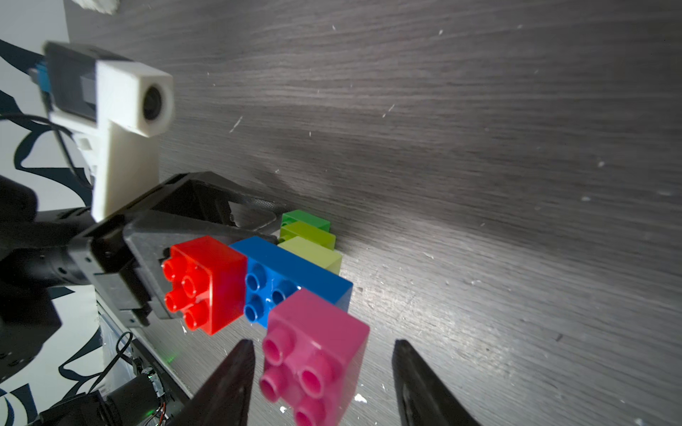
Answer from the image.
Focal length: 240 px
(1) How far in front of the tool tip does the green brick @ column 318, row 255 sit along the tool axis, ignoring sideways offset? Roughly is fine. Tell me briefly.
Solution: Looks like 5 centimetres.
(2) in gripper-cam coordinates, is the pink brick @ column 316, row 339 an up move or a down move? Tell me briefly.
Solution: Move up in the image.
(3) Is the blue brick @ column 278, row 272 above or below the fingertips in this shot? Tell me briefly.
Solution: In the shot, the blue brick @ column 278, row 272 is above the fingertips.
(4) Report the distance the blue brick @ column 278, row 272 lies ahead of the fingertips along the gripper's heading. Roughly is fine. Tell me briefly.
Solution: Still 2 centimetres.
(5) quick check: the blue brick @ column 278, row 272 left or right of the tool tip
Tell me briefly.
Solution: Left, that's it.
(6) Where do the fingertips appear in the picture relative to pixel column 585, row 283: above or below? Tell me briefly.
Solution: In the picture, the fingertips are below pixel column 585, row 283.
